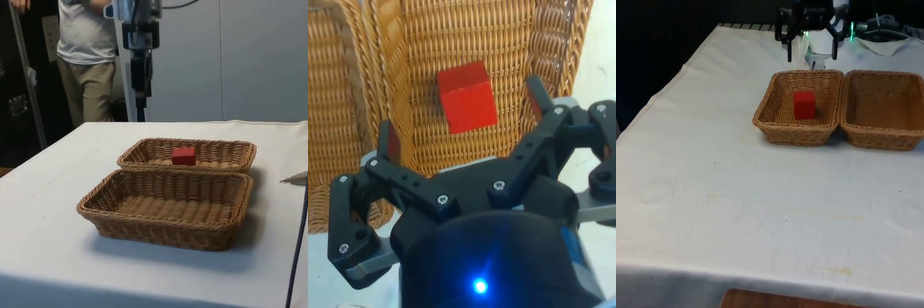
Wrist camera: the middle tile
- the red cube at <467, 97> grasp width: 5.0 centimeters
